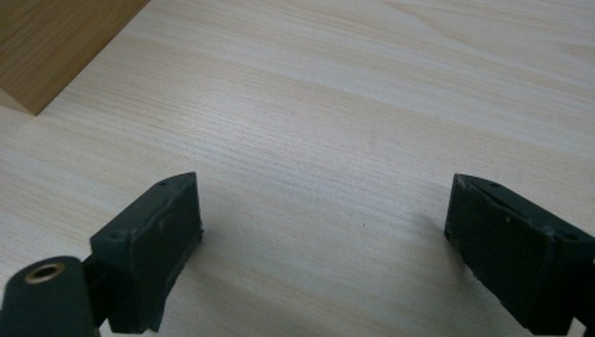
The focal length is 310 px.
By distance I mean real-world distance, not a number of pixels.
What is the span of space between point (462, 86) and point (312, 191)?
8.7 centimetres

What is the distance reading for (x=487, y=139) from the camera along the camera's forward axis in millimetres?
123

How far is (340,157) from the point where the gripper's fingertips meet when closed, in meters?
0.016

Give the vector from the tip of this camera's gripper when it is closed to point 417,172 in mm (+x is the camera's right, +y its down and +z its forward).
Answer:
(37, -7, 3)

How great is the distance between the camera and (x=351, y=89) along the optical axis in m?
0.135

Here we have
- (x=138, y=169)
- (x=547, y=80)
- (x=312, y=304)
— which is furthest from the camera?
(x=547, y=80)

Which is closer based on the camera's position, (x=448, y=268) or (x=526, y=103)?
(x=448, y=268)

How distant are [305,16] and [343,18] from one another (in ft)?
0.065

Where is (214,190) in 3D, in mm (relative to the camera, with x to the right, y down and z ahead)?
(-30, 8, 111)

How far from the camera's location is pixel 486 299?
0.094m

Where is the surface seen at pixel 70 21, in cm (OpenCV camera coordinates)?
(-9.5, -6.2, 12.8)

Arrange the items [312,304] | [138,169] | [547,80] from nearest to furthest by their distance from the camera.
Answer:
[312,304] < [138,169] < [547,80]

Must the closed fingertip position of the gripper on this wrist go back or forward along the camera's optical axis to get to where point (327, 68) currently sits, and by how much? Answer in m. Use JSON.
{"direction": "forward", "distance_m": 0.029}

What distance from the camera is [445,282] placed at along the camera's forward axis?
0.316 feet

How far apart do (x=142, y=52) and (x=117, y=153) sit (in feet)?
0.186

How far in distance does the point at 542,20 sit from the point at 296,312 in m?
0.190

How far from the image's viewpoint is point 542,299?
61 mm

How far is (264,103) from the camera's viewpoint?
131mm

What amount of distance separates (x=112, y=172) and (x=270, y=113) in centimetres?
6.5

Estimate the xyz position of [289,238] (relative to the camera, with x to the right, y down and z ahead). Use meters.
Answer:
(-0.002, 0.023, 0.103)

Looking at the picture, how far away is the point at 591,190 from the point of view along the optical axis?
0.112 m

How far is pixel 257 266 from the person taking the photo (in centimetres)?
9.8

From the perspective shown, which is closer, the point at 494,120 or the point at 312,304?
the point at 312,304

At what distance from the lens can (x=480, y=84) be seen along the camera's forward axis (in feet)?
0.450

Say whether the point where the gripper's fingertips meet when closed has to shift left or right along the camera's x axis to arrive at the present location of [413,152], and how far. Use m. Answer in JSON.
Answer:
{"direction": "right", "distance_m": 0.037}

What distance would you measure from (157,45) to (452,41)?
0.477 feet

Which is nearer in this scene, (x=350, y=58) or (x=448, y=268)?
(x=448, y=268)
